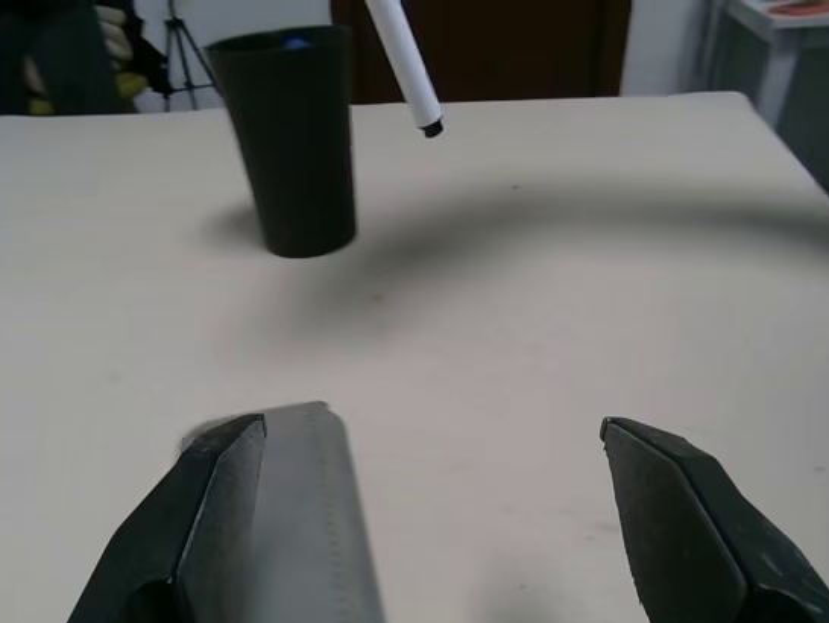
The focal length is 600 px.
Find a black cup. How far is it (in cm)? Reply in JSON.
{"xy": [293, 145], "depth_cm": 31.3}
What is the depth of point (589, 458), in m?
0.208
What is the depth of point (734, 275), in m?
0.294
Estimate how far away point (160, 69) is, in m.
1.708
